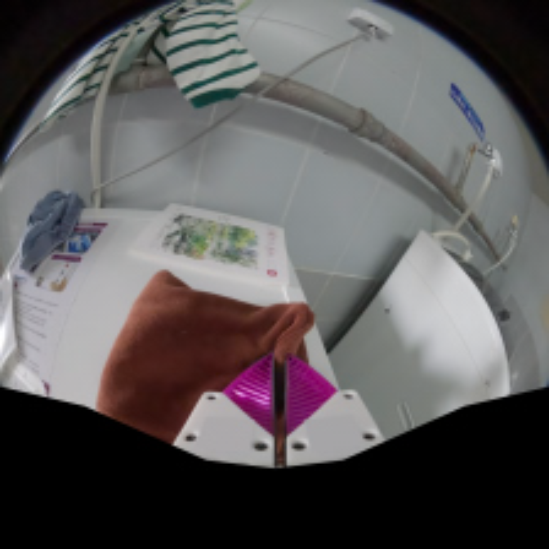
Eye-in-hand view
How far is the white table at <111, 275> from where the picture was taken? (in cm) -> 21.9
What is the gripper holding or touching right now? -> It appears to be gripping or touching one corner of a brown cloth.
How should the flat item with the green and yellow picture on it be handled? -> Grip it gently by an edge and keep it flat so the printed cover doesn't get bent or scratched.
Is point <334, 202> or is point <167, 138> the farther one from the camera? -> point <334, 202>
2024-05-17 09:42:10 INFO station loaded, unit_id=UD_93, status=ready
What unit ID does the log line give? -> UD_93
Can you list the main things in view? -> Brown cloth, striped garment, book or box with a printed cover, printed sheet, blue-grey cloth, pipes, white appliance or lid, tiled wall
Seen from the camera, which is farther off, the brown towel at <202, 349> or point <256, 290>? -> point <256, 290>
